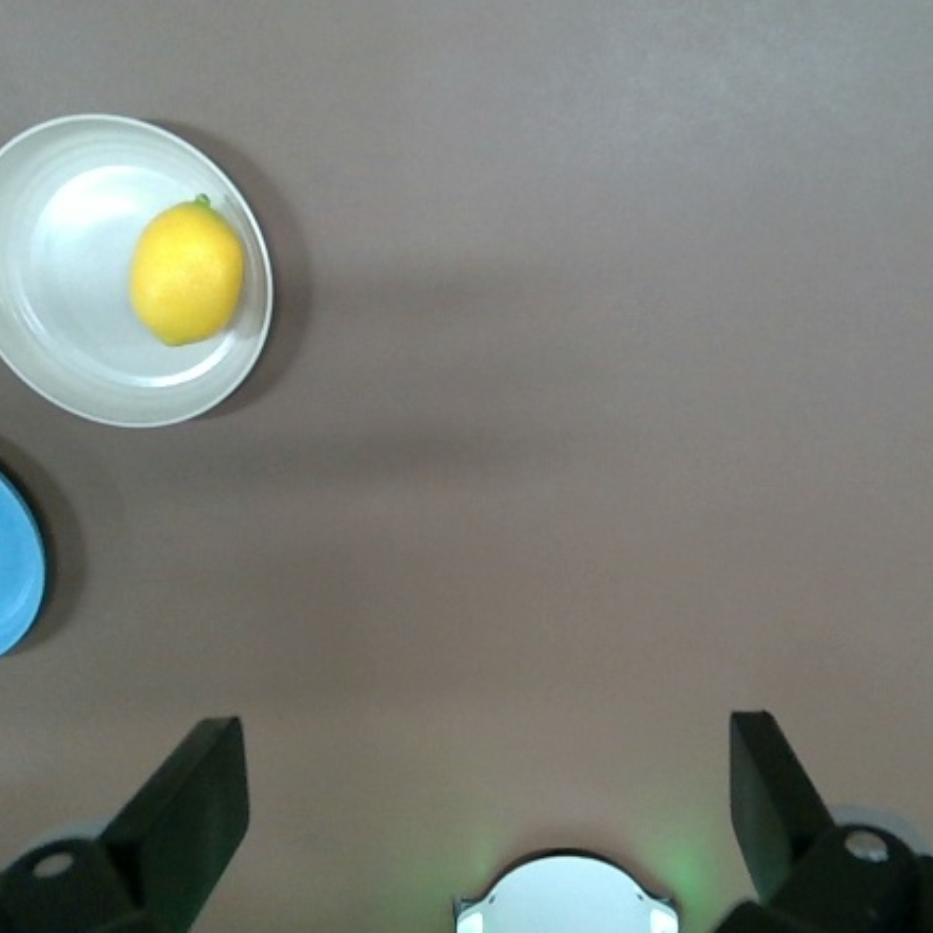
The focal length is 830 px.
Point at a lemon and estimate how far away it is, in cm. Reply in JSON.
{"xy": [185, 270], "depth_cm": 48.1}
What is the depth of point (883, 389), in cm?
56.1
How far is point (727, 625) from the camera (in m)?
0.616
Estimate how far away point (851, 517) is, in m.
0.589
